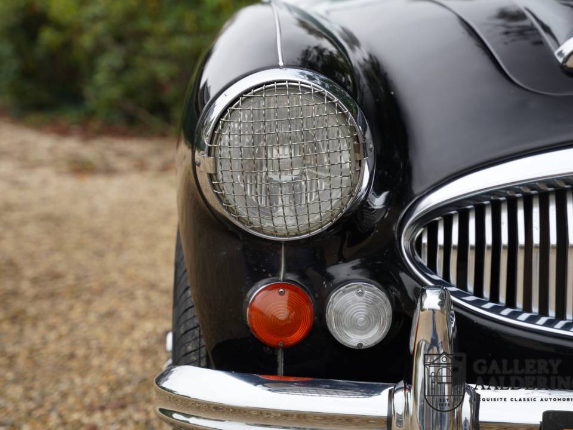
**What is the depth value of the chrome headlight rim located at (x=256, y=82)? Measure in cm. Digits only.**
99.5

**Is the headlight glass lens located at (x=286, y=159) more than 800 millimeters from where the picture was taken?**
yes

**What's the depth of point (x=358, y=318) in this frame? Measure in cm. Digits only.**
102.2

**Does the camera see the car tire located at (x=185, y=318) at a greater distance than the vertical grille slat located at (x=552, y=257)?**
yes

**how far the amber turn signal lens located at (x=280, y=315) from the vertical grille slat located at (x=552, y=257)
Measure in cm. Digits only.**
30.8

